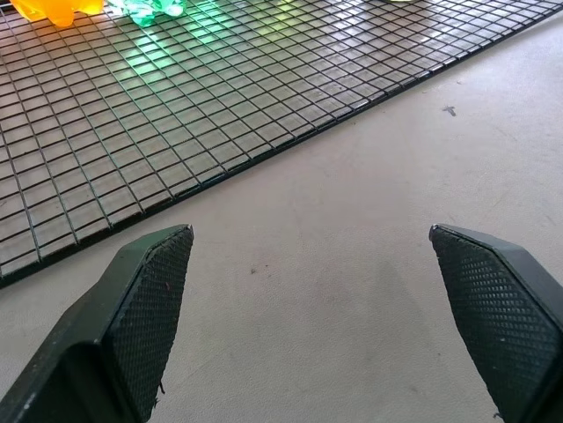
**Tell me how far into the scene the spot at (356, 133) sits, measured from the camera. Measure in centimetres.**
Approx. 17.6 cm.

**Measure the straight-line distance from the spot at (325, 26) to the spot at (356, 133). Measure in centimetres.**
Approx. 12.0 cm.

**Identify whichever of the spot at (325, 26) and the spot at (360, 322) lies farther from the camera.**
The spot at (325, 26).

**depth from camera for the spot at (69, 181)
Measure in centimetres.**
Approx. 15.2 cm.

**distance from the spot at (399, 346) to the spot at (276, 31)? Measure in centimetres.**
Approx. 22.1 cm.

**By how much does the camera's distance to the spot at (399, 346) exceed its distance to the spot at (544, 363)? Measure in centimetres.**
Approx. 4.8 cm.

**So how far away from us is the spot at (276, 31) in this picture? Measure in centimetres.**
Approx. 24.5 cm.

